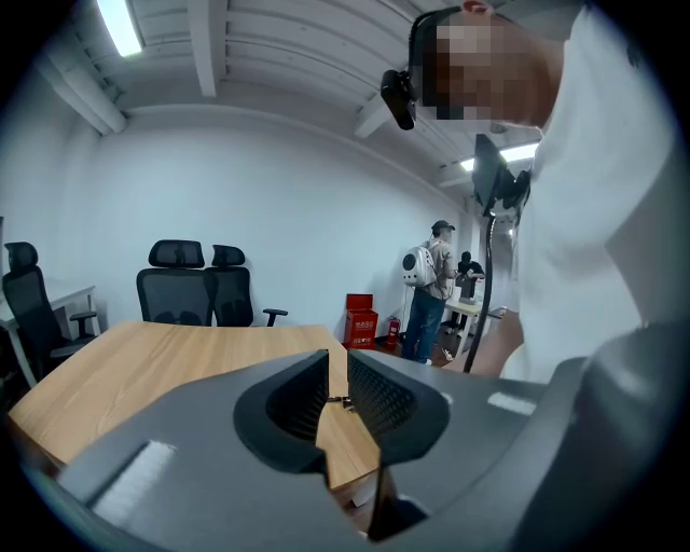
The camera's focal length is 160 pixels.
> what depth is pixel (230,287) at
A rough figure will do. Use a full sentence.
Relative to the camera, pixel (230,287) sits at a depth of 1.1 meters.
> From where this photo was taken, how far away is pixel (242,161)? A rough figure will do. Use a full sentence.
The distance from the camera to pixel (242,161) is 1.0 meters.
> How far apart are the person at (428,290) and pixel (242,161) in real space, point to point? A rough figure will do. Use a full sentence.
A straight line from the person at (428,290) to pixel (242,161) would be 1.9 meters long.
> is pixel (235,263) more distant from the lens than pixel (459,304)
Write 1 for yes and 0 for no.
0
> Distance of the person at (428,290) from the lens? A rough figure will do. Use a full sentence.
The photo places the person at (428,290) at a depth of 1.4 meters.
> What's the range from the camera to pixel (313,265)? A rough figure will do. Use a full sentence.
The camera sees pixel (313,265) at a depth of 1.5 meters.
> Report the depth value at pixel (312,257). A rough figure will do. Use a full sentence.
The photo places pixel (312,257) at a depth of 1.4 meters.
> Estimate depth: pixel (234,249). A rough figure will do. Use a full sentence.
The estimated depth of pixel (234,249) from the camera is 1.1 meters.
